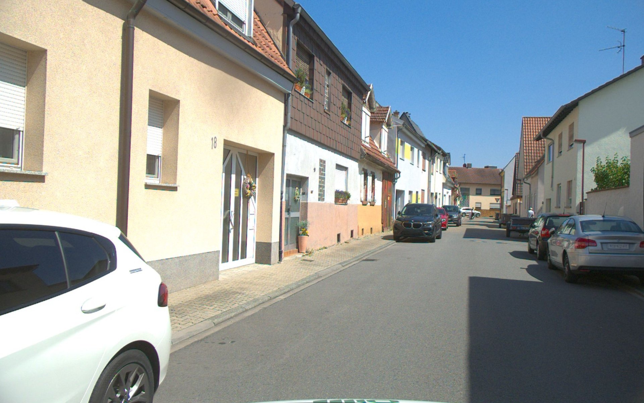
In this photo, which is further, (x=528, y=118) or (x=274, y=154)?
(x=528, y=118)

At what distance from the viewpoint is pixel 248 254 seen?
12227mm

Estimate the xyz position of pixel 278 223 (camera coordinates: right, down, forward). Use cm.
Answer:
(-117, 56, 1287)

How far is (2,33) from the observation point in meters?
5.26

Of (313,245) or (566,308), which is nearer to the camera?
(566,308)

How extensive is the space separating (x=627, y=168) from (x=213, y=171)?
15437mm

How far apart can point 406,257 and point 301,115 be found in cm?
528

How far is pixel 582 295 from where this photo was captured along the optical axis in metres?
10.1

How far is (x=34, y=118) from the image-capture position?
587cm

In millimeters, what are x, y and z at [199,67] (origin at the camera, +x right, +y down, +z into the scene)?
(-2134, -2076, 9024)

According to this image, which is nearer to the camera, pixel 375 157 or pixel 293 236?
pixel 293 236

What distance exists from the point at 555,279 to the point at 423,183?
105 feet

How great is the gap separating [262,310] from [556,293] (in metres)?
5.66

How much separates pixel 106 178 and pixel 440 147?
45.4 m

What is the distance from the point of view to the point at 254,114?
11.4 meters

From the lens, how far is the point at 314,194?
634 inches

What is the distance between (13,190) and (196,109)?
3.90 metres

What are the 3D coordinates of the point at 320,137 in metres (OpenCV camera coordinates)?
(-0.19, -1.73, 16.32)

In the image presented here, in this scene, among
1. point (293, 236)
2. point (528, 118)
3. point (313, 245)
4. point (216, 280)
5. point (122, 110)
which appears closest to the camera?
point (122, 110)

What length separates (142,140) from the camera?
7.52 metres

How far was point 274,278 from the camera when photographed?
415 inches

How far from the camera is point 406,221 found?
75.3ft

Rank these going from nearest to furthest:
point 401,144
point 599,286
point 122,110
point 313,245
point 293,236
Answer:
point 122,110 < point 599,286 < point 293,236 < point 313,245 < point 401,144
